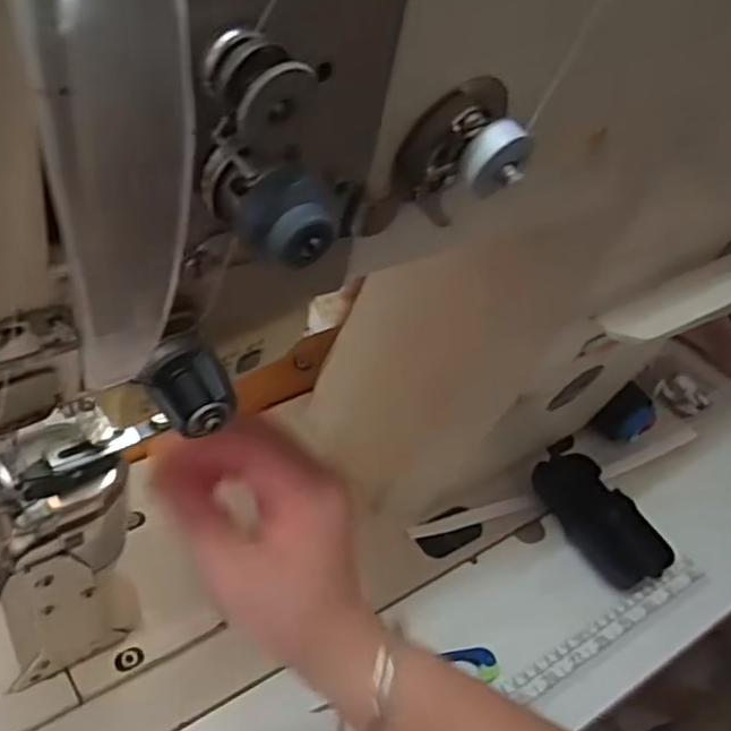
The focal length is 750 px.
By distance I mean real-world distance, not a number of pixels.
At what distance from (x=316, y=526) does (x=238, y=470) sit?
1.59 inches

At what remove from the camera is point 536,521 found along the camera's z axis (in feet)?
1.89

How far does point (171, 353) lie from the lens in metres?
0.20

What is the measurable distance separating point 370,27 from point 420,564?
41.2cm

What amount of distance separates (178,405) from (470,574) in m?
0.44

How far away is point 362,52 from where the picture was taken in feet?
0.59

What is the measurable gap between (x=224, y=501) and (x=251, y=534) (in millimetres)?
18

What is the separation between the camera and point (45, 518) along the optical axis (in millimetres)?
296

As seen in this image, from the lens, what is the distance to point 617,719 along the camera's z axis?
125.3cm

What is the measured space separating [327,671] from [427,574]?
0.722 ft

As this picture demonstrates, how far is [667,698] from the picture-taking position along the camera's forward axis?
1.21 meters

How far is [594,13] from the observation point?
8.28 inches

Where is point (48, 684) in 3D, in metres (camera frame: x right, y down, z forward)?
(-0.185, 0.186, 0.399)

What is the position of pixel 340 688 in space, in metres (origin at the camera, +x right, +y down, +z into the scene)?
(-0.012, 0.139, 0.307)

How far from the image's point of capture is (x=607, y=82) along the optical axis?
30.1cm

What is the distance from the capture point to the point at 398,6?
0.18m

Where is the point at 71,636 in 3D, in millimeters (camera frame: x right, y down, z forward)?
(-171, 158, 401)

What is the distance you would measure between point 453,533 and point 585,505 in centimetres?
10.2
